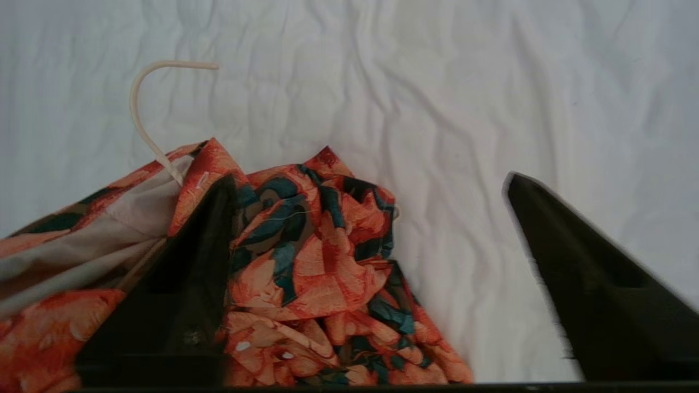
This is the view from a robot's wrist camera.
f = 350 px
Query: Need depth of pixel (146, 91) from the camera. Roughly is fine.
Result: 51 centimetres
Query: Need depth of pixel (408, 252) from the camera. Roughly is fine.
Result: 40 centimetres
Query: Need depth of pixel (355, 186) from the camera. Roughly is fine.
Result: 38 centimetres
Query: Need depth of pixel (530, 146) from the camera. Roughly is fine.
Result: 35 centimetres
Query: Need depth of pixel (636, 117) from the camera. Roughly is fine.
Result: 33 centimetres
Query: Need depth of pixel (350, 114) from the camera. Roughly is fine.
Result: 42 centimetres
